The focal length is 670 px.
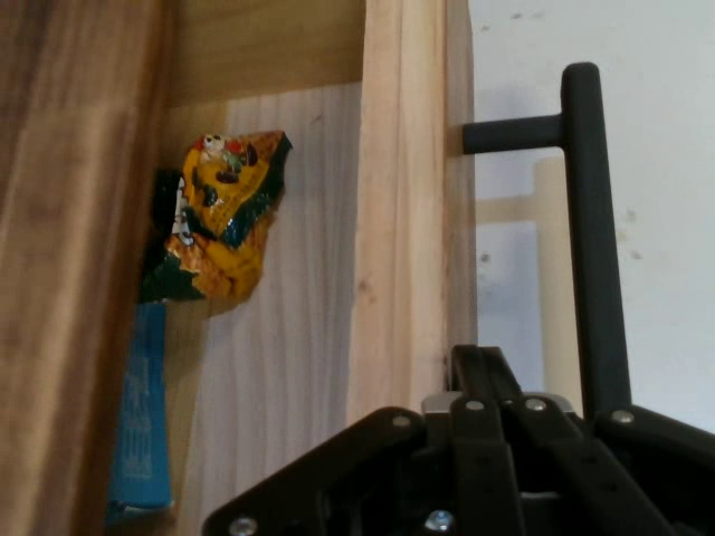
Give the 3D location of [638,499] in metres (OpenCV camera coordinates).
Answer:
(0.041, 0.034, 0.099)

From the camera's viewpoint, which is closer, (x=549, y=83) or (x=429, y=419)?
(x=429, y=419)

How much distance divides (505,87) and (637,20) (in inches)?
2.62

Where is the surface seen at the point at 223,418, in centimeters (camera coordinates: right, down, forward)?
(-6.1, 6.8, 30.7)

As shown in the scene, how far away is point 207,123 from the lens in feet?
1.218

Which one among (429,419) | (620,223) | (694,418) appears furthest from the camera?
(620,223)

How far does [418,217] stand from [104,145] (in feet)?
0.402

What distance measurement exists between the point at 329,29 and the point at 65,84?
117 millimetres

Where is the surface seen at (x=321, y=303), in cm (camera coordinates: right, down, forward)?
(-1.7, 1.7, 31.4)

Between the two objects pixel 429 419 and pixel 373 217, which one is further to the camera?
pixel 373 217

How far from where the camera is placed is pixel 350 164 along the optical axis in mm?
337

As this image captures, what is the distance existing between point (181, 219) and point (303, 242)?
5.9 centimetres

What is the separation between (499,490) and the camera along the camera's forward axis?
10.2cm

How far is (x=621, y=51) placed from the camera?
0.318m

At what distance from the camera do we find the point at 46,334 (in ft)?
0.724

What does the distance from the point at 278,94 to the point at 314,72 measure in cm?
2.9

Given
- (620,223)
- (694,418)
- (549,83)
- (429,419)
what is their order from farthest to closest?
(549,83)
(620,223)
(694,418)
(429,419)

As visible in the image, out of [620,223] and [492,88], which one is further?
[492,88]

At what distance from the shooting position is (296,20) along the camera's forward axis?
30.6 centimetres

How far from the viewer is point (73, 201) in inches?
9.33

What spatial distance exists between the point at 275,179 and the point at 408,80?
0.143m

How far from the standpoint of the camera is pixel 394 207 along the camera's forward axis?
0.192 meters

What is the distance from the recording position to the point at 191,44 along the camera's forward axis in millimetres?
323
